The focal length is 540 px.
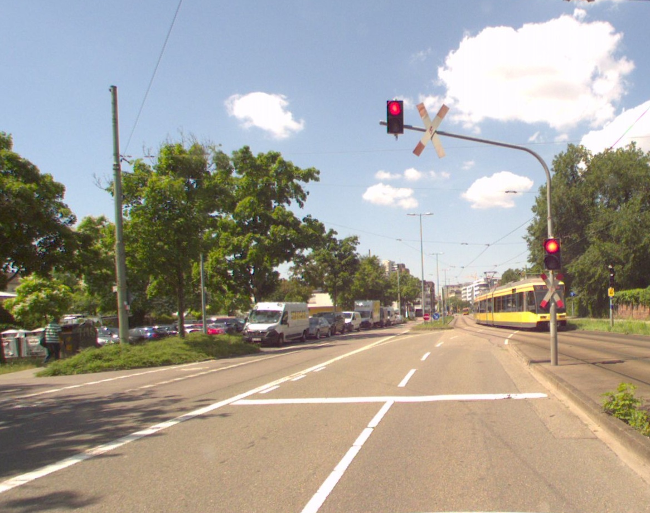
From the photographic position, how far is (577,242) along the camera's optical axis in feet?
163

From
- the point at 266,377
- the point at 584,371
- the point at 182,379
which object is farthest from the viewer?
the point at 182,379

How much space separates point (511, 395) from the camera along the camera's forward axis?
28.7 feet

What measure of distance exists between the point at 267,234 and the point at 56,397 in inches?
1042

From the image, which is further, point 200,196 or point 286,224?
point 286,224

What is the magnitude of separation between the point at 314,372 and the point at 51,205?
1651 cm

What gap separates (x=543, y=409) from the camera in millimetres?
7457

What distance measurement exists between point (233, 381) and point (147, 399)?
2557 mm

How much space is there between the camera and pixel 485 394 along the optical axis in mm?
9049

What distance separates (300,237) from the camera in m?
33.9

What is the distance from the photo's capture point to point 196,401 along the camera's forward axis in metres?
10.3

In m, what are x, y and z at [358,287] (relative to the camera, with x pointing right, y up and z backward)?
(4.47, -3.67, -65.40)

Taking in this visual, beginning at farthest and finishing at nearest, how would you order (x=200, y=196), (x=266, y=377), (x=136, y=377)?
1. (x=200, y=196)
2. (x=136, y=377)
3. (x=266, y=377)

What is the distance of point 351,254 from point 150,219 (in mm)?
33815

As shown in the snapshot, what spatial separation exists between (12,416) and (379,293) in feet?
212

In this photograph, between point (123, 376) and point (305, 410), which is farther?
point (123, 376)

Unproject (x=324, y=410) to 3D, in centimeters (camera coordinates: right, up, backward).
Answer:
(5, -242, -866)

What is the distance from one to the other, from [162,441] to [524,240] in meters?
57.0

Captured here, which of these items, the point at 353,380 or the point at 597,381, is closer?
the point at 597,381

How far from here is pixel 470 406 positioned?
8026 mm

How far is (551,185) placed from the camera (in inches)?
487

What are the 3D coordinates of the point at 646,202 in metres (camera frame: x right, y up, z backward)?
(30.49, 5.39, -46.62)

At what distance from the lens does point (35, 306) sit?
54195mm
